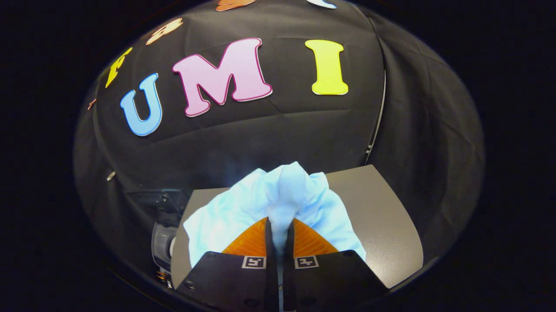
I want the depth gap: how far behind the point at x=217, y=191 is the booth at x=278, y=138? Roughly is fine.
about 33 cm

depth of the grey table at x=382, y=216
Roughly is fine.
about 17 cm

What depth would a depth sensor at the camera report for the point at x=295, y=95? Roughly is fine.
about 48 cm

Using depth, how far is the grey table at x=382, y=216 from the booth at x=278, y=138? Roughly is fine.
about 50 cm

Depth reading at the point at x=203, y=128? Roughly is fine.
about 50 cm

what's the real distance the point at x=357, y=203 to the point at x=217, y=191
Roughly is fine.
about 25 cm

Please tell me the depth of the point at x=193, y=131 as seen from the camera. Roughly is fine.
about 49 cm

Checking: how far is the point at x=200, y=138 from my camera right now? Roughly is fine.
about 52 cm

